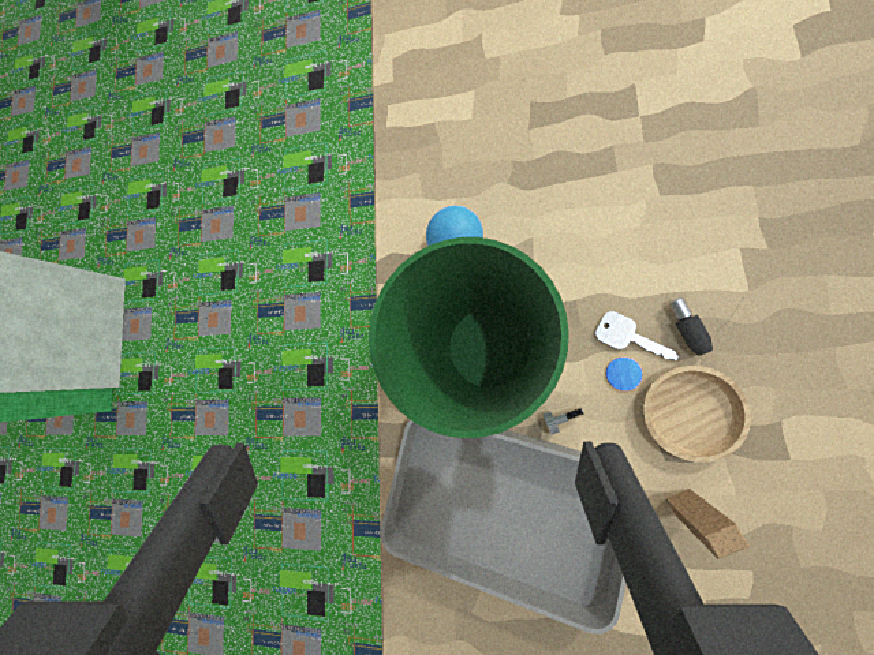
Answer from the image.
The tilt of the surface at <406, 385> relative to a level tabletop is 83 deg.
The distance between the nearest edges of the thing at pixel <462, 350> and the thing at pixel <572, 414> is 0.025 meters.
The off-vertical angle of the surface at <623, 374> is 90 deg.
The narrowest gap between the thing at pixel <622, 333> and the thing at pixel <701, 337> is 0.008 meters.
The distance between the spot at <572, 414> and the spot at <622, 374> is 0.041 meters.
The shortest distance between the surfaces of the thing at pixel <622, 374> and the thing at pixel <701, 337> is 0.030 meters.
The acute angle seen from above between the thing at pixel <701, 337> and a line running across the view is 66 deg.
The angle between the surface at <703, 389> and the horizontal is 0 deg.
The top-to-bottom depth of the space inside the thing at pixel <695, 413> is 0.008 meters.
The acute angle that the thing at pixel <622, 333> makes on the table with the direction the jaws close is 29 deg.
